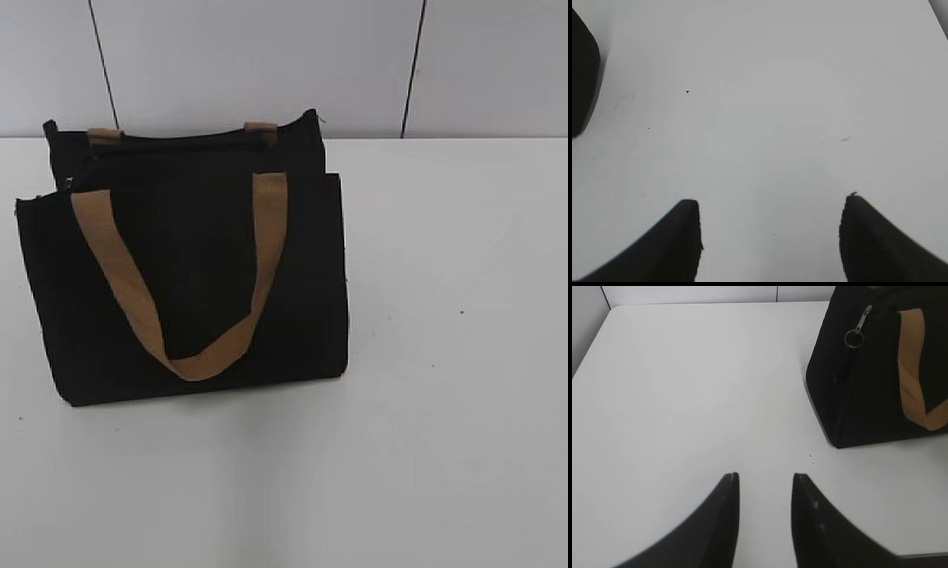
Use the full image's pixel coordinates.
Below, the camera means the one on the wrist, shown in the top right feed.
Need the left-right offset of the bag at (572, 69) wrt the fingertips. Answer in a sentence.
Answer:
Lining my fingers up with the bag at (572, 69) takes a sideways move of 227 millimeters to the left.
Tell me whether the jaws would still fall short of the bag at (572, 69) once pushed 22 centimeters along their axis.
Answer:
yes
